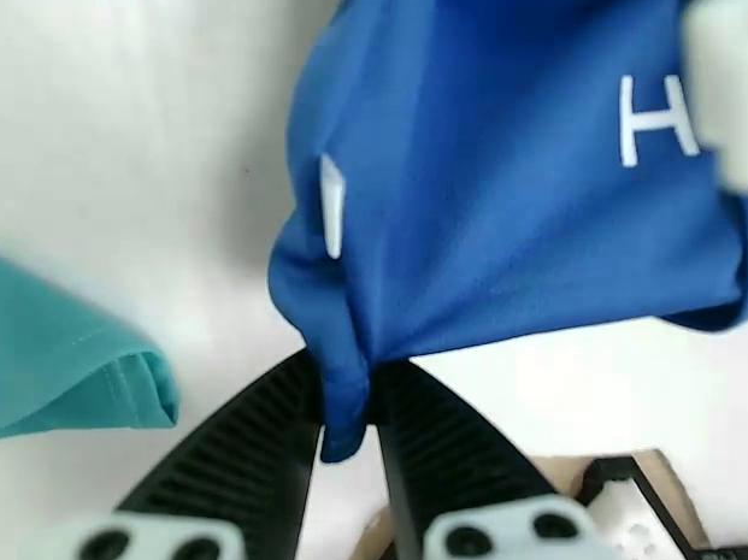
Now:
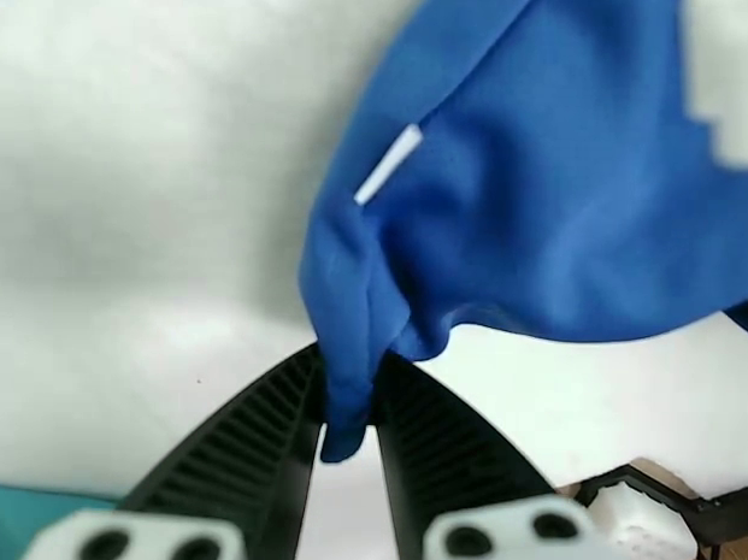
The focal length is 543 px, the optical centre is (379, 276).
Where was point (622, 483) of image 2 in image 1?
[631, 480]
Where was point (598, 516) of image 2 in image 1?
[598, 511]
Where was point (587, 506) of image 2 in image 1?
[588, 505]
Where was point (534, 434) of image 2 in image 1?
[558, 371]
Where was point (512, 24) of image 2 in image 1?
out of view
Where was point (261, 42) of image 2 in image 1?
out of view
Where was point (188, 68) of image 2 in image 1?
out of view
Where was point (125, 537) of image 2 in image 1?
on the gripper
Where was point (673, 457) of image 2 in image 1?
[692, 458]
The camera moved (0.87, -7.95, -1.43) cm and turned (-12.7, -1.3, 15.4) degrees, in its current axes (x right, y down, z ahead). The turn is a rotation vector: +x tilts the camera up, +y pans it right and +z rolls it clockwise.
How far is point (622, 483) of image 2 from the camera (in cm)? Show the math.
Match in image 1: (631, 480)
Lens distortion: small
With the camera's turn undone = (631, 480) rotated by (12.7, 1.3, -15.4) degrees = (663, 282)
Disparity in y = 282 - 483 = -201 px
Pixels from centre = 282 - 276 = 6 px
Depth = (focal length * move down - pixels from centre * move ahead) / disparity = (543 * (-7.95) - 6 * (-1.43)) / (-201) = (-4316.85 - (-8.58)) / (-201) = -4308.27 / (-201) = 21.4 cm
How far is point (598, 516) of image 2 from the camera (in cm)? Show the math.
Match in image 1: (598, 511)
Lens distortion: small
With the camera's turn undone = (598, 511) rotated by (12.7, 1.3, -15.4) degrees = (636, 318)
Disparity in y = 318 - 516 = -198 px
Pixels from centre = 318 - 276 = 42 px
Depth = (focal length * move down - pixels from centre * move ahead) / disparity = (543 * (-7.95) - 42 * (-1.43)) / (-198) = (-4316.85 - (-60.06)) / (-198) = -4256.79 / (-198) = 21.5 cm
